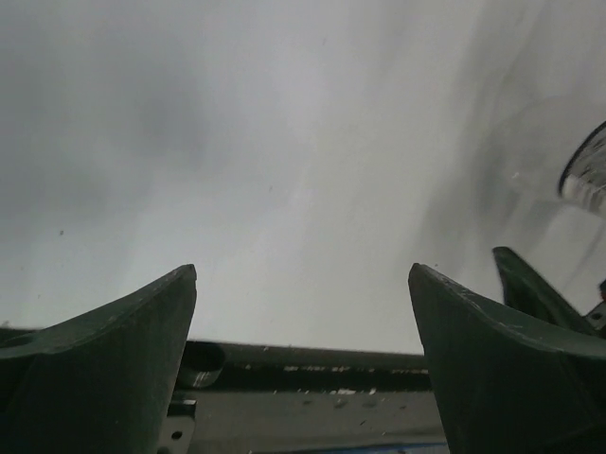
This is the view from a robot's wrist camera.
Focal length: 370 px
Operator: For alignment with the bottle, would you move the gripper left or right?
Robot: Right, I think.
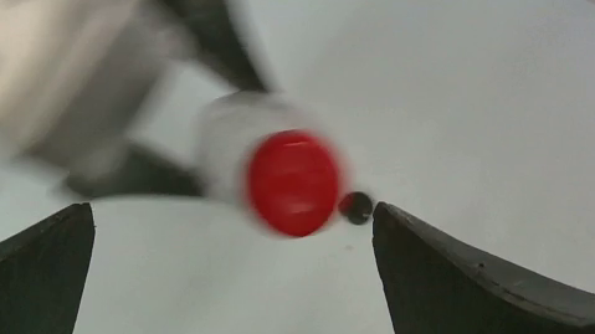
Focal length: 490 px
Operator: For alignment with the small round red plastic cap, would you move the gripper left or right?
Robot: Right, I think.
